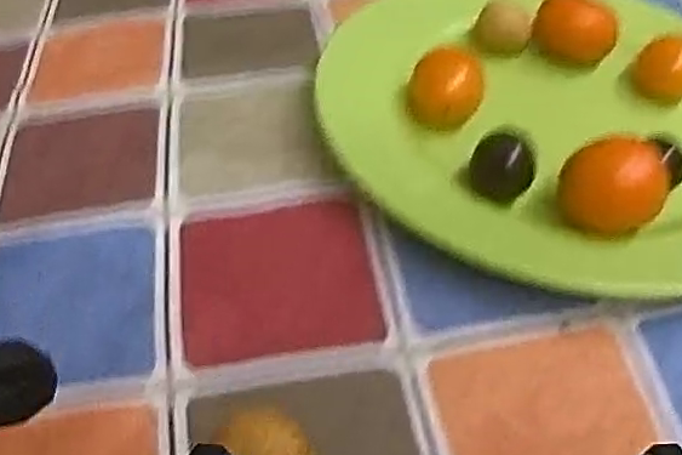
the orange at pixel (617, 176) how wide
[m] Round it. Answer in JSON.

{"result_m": 0.04}

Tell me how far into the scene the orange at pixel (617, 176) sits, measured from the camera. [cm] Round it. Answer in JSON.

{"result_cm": 25}

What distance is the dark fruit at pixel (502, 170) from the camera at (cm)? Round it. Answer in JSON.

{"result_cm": 27}

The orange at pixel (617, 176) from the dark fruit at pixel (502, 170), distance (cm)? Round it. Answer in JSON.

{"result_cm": 4}

